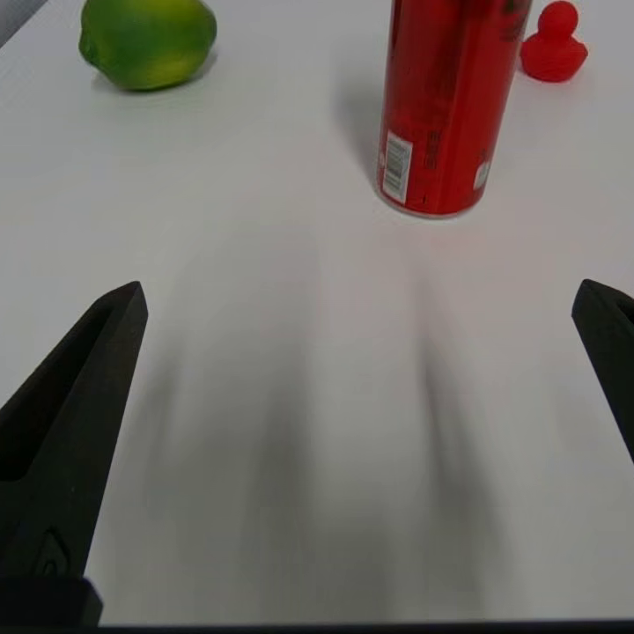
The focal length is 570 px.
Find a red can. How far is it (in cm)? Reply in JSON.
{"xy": [454, 36], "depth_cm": 22.4}
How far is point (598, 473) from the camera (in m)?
0.199
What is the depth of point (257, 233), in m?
0.285
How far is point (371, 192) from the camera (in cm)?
30.9
